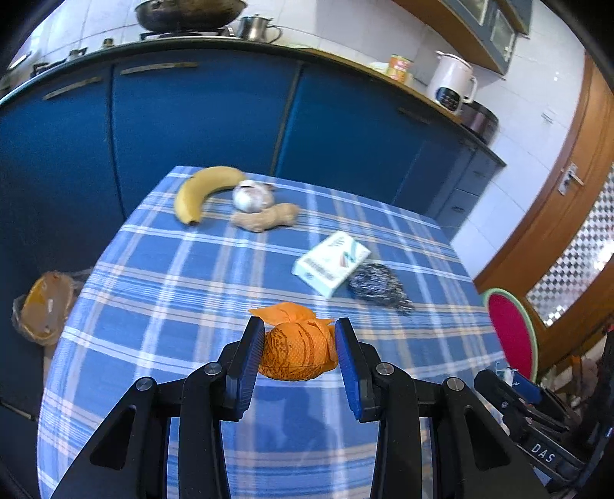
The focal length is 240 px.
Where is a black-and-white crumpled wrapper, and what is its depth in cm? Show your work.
Pixel: (378, 286)
Endpoints: (376, 305), (388, 268)
Size in pixels = sqrt((388 - 376)^2 + (305 - 268)^2) = 39 px
Physical size: about 4.1 cm
Depth = focal length * physical size / size in pixels = 240 * 4.1 / 39 = 25.2 cm
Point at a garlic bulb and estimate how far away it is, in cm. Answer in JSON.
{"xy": [251, 196], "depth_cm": 29.6}
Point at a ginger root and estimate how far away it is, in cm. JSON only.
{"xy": [267, 219], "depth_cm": 28.8}
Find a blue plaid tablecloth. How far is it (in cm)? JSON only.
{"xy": [173, 269], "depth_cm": 21.9}
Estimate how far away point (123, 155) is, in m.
0.354
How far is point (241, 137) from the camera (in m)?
0.453
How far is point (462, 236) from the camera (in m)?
1.243
